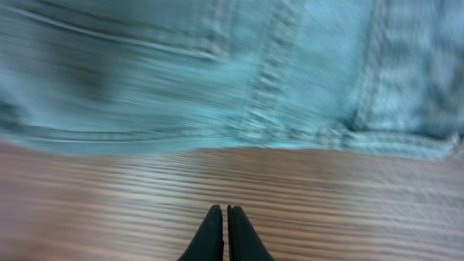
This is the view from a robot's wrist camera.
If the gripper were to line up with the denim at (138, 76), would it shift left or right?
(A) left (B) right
A
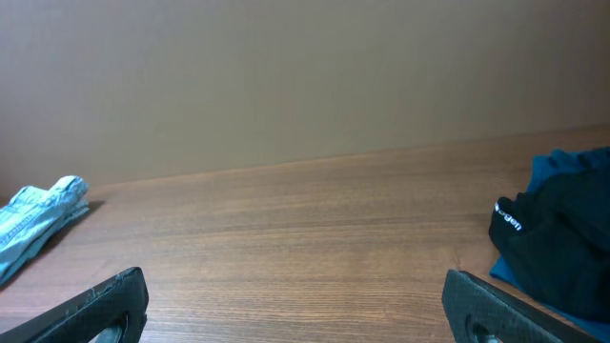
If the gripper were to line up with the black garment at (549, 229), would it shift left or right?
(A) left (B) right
B
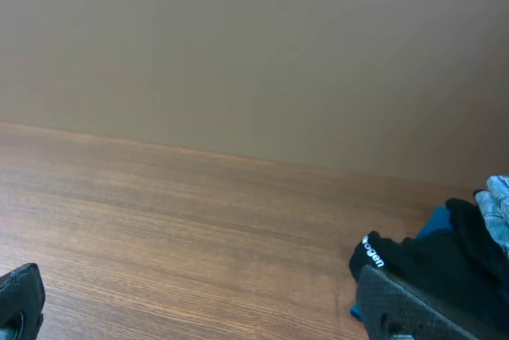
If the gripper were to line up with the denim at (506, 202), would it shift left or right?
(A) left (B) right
B
